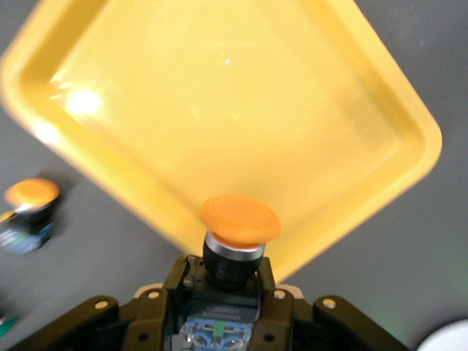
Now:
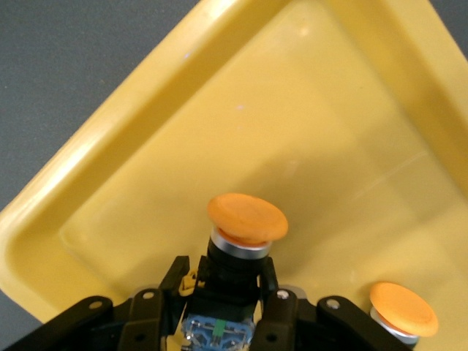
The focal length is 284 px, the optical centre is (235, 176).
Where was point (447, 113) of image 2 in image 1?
out of view
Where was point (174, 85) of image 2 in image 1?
out of view
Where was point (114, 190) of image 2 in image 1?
[87, 47]
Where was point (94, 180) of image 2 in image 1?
[71, 33]
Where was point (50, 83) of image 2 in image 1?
out of view
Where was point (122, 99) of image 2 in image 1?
out of view
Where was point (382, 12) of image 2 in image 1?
out of view
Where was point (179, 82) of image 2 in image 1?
out of view
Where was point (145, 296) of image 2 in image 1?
on the gripper
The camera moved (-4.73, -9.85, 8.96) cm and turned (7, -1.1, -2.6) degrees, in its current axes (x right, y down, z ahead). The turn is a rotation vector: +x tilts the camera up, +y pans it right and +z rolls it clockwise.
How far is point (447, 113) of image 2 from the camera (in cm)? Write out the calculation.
In image 1: out of view, so can't triangulate
Estimated depth: about 14.5 cm
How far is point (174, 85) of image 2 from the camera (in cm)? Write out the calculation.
In image 1: out of view, so can't triangulate
Estimated depth: about 13.7 cm
